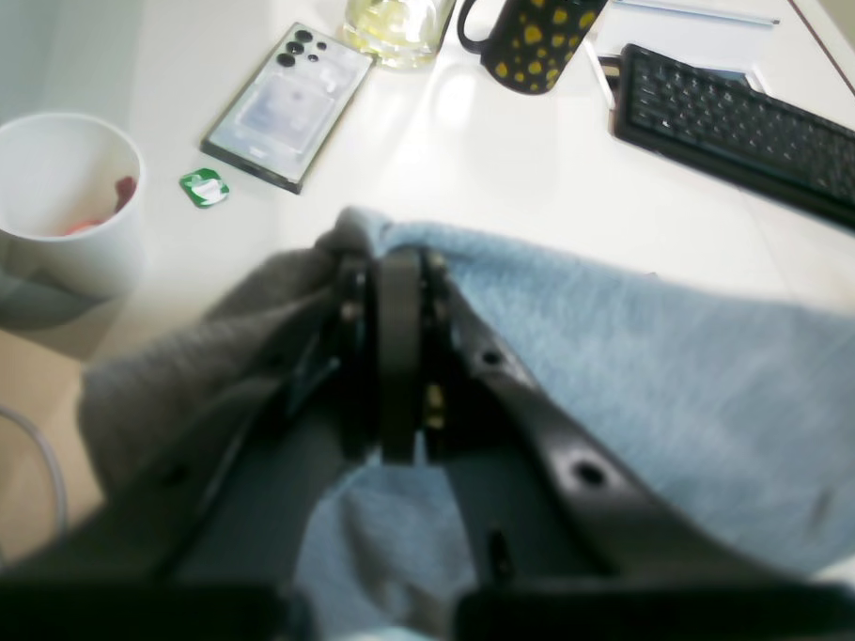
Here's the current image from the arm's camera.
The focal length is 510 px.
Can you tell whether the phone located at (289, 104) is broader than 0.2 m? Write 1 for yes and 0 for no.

0

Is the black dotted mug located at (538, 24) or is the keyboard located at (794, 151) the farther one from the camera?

The keyboard.

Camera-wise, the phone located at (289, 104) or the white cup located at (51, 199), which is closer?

The white cup.

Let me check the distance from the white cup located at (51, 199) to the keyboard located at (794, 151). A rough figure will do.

66 cm.

